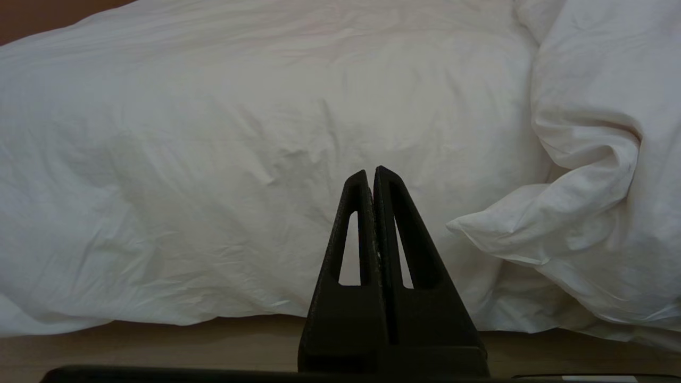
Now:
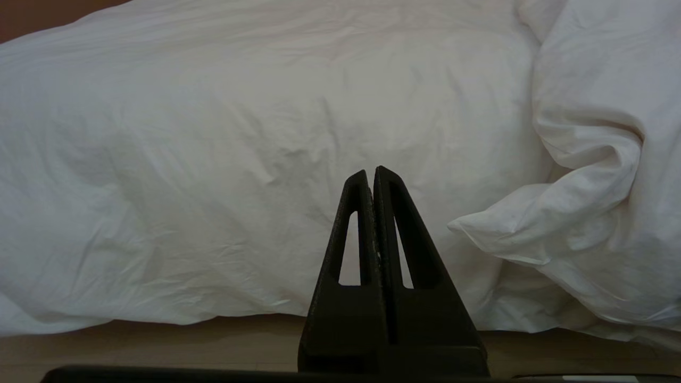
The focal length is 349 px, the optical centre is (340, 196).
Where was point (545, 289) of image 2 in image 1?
[544, 289]
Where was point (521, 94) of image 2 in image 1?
[520, 95]
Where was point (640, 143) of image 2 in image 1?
[638, 143]
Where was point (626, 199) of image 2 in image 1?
[625, 198]
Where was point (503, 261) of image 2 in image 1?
[502, 261]
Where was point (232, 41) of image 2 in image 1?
[232, 42]
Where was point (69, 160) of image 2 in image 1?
[70, 161]
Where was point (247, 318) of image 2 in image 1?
[247, 319]
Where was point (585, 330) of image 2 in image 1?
[584, 330]
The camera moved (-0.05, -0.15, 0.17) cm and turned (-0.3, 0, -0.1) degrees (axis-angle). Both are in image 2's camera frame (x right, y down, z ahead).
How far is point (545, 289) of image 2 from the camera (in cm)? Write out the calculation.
In image 1: (544, 289)
Lens distortion: small
Without the rotation = (544, 289) rotated by (0.3, 0, 0.1) degrees = (544, 287)
Disparity in y = 287 - 289 = -2 px, too small to triangulate
Depth: about 50.0 cm
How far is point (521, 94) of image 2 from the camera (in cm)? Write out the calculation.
In image 1: (520, 95)
Lens distortion: small
Without the rotation = (520, 95) rotated by (0.3, 0, 0.1) degrees = (520, 93)
Disparity in x = 520 - 521 = -1 px, too small to triangulate
Depth: about 46.1 cm
